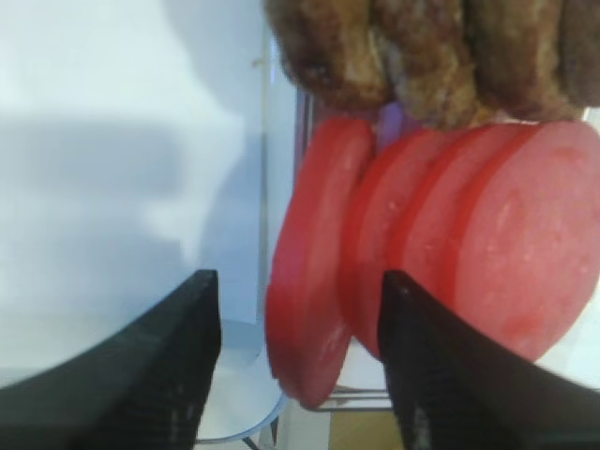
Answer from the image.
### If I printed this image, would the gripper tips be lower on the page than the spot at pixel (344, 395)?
no

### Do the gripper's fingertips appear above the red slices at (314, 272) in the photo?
no

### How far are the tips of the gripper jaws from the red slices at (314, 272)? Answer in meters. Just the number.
0.025

